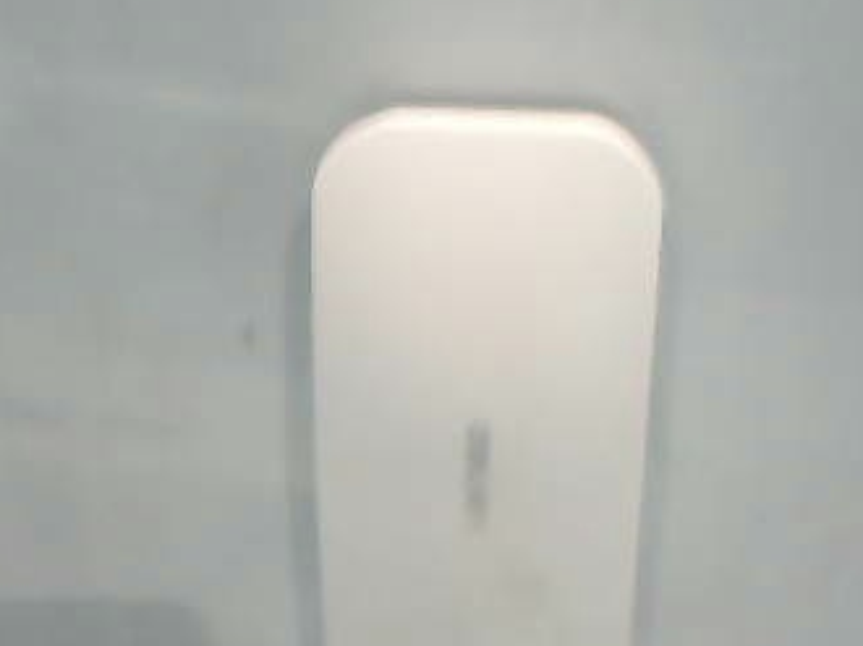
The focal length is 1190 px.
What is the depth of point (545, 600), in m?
0.25
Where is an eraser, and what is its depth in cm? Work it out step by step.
Location: (487, 417)
Endpoints: (312, 419), (649, 419)
Span in the image = 649 - 312 = 337 px
Actual span: about 7.0 cm
Depth = focal length * actual span / span in the image = 1190 * 7.0 / 337 = 24.7 cm
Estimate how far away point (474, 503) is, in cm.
24.8
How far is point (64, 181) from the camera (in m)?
0.24
